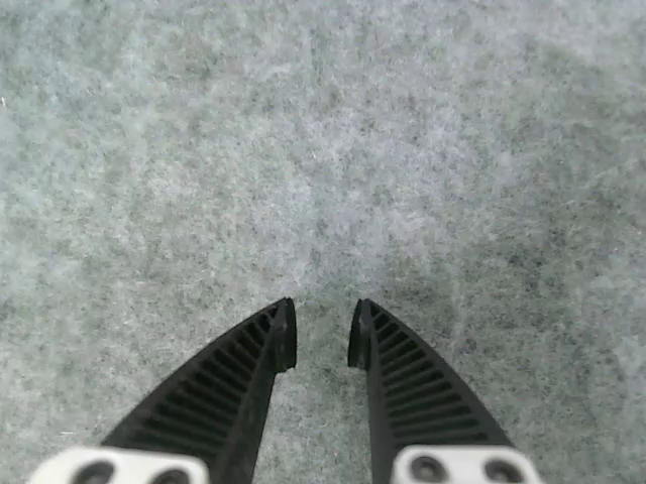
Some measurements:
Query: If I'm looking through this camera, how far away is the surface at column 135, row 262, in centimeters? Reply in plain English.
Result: It's 14.1 centimeters away.
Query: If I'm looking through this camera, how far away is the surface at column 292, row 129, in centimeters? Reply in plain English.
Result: It's 14.3 centimeters away.
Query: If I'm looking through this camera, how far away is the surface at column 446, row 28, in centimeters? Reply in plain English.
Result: It's 14.4 centimeters away.
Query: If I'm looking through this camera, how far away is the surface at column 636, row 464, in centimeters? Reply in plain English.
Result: It's 13.0 centimeters away.
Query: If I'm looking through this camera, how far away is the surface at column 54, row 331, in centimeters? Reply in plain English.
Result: It's 13.9 centimeters away.
